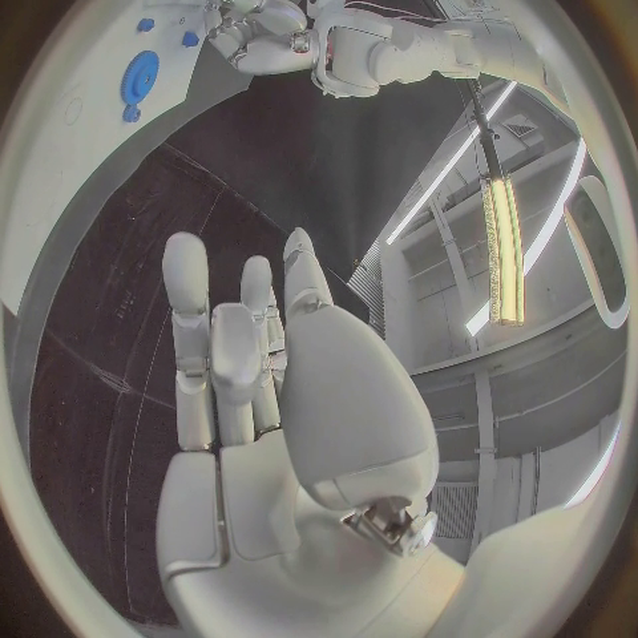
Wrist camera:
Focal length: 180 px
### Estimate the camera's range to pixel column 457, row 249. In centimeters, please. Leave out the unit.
192.0

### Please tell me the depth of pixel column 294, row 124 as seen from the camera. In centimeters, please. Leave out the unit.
69.2

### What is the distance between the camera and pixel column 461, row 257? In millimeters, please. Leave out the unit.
2055

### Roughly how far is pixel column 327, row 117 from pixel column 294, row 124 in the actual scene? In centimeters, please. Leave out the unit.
17.5

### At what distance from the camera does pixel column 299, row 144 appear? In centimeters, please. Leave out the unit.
76.1

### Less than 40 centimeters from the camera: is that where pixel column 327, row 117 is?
nope

